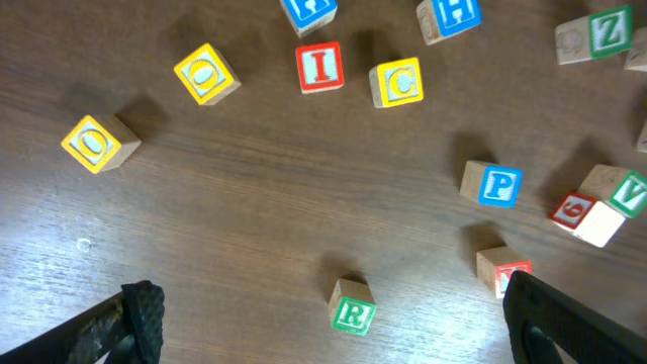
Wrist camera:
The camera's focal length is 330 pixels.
farther of the spot at pixel <466, 346> and the spot at pixel <425, 131>: spot at pixel <466, 346>
the spot at pixel <615, 161> distance from viewpoint (cm): 28.7
depth to the spot at pixel <545, 228> (cm): 29.6
